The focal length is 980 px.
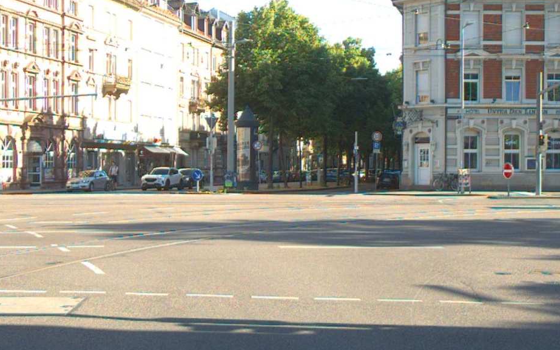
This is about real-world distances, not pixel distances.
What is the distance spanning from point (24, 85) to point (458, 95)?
2955 centimetres

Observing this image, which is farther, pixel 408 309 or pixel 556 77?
pixel 556 77

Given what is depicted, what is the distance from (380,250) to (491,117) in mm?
43595

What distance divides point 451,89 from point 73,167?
30.9 metres

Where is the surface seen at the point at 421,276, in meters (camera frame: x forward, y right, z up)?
(12.97, 1.86, -1.27)

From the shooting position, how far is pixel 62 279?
11.7m

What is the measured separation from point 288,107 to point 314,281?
62.2 meters

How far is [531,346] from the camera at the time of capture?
8.27 m

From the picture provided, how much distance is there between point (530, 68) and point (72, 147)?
34827 mm

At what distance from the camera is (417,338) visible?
28.0 feet

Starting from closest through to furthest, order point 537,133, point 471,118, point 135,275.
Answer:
point 135,275 → point 537,133 → point 471,118

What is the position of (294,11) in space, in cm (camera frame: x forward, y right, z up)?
(6978, 103, 1114)

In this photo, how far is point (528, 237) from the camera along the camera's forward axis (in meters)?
19.2

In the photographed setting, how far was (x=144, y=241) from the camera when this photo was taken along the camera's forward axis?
17311 millimetres

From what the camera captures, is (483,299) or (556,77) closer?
(483,299)

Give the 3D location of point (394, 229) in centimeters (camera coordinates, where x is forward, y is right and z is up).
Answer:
(2085, 242, -110)

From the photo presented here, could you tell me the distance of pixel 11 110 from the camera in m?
65.0

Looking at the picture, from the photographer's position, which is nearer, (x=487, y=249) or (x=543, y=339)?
(x=543, y=339)

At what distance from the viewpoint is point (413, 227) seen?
21.8 m

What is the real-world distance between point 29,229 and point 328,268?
333 inches

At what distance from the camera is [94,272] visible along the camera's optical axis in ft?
40.7

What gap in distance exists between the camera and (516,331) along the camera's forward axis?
904 centimetres

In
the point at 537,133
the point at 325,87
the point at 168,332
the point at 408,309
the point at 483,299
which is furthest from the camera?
the point at 325,87
